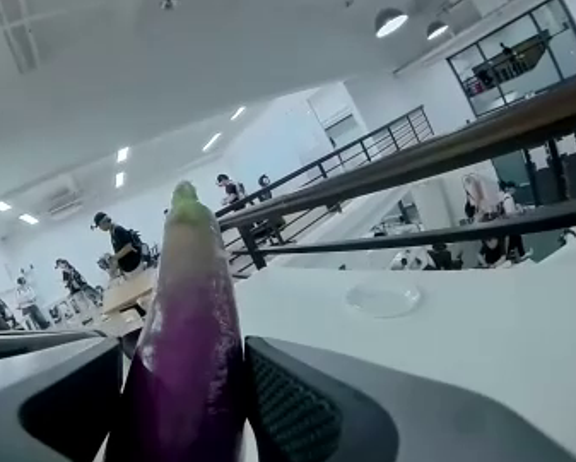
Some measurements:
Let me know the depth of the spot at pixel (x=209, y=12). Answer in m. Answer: 2.639 m
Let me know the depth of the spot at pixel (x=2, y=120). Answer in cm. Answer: 135.7 cm
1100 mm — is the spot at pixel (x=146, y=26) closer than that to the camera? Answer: no
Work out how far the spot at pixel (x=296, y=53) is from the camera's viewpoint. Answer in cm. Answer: 374.1 cm
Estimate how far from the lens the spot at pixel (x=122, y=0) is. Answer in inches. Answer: 65.4 in
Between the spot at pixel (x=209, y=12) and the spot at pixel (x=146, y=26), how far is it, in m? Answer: 0.906 m
